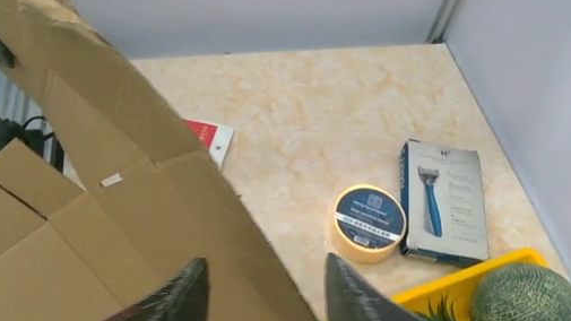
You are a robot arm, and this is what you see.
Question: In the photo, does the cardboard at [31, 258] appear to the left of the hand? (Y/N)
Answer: Y

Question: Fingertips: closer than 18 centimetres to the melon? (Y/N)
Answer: N

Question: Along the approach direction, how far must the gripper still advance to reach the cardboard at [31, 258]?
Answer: Roughly 10.3 centimetres ahead of the tips.

